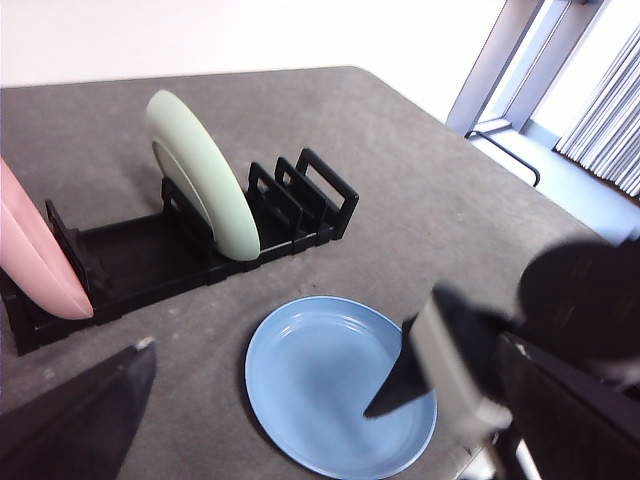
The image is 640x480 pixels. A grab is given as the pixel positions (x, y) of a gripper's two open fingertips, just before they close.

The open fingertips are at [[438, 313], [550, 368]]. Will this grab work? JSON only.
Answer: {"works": false, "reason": "finger_hits_object"}

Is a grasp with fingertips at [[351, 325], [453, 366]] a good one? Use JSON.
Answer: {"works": false, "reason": "finger_hits_object"}

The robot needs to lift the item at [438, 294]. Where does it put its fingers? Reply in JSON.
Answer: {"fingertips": [[400, 339], [502, 378]]}

